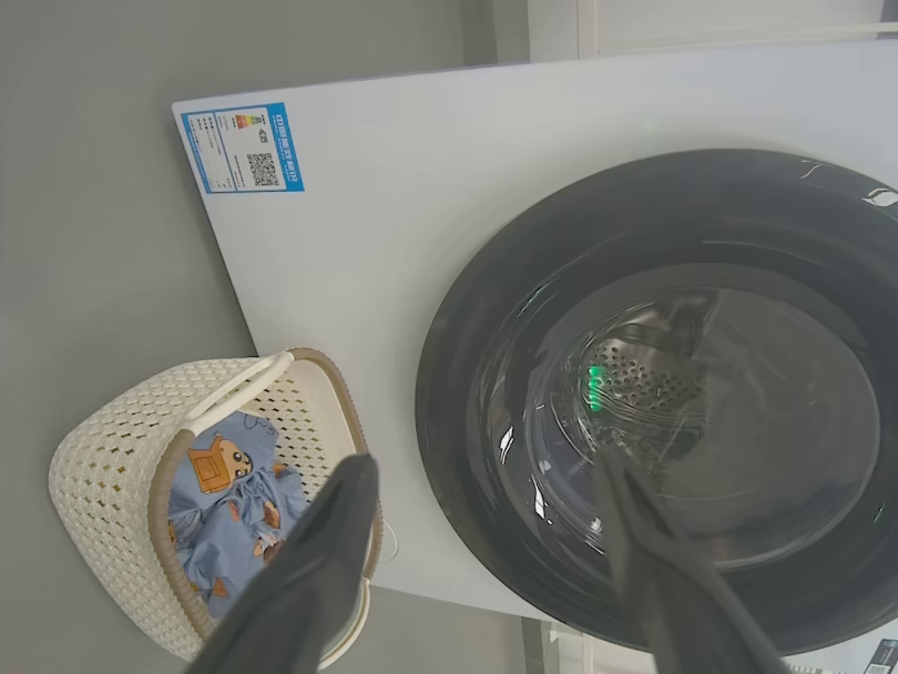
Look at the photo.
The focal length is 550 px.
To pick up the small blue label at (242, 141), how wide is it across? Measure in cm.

Something like 6.4 cm.

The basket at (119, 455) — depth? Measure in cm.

Approximately 36.0 cm.

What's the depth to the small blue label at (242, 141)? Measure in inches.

17.1 in from the camera.

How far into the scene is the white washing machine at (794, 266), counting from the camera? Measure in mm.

About 364 mm from the camera.

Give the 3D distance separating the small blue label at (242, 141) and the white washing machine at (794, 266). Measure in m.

About 0.423 m.

